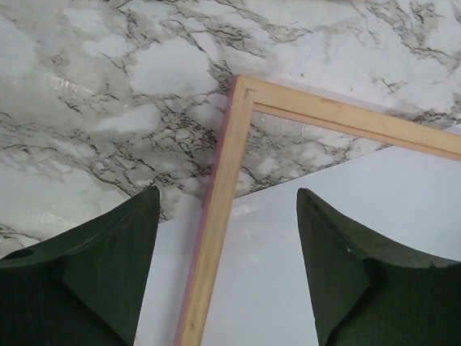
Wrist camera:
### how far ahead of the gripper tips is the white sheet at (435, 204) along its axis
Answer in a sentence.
For the fingertips to be even with the white sheet at (435, 204), the arm must advance 2.8 in.

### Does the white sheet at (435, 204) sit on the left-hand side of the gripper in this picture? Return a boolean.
False

